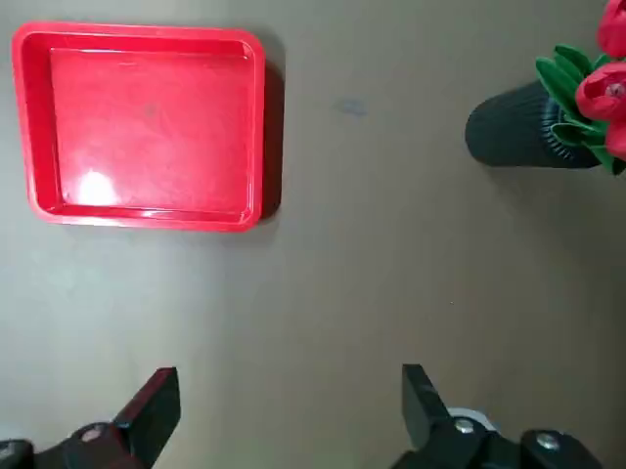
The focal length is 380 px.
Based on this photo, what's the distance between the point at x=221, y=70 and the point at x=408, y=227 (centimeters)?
Somewhere around 34.2 centimeters.
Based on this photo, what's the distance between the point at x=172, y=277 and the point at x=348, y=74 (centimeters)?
Somewhere around 39.2 centimeters.
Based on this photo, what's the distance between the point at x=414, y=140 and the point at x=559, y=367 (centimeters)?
Somewhere around 42.4 centimeters.
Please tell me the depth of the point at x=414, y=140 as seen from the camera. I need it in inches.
20.8 inches or so.
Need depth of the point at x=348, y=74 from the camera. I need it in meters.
That's 0.514 meters.
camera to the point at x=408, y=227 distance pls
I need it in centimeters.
Roughly 55.2 centimeters.
